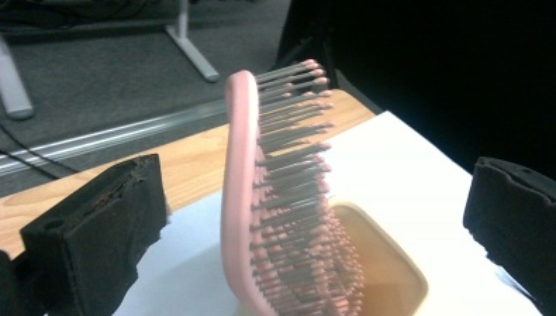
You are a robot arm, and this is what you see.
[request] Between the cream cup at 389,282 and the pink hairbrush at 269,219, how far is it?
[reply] 15 centimetres.
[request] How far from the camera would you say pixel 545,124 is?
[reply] 76 centimetres.
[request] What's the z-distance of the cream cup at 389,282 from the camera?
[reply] 19 centimetres.
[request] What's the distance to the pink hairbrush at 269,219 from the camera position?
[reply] 8 centimetres.
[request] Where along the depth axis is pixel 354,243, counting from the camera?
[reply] 21 centimetres.
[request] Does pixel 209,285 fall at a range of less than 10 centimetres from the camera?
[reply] No.
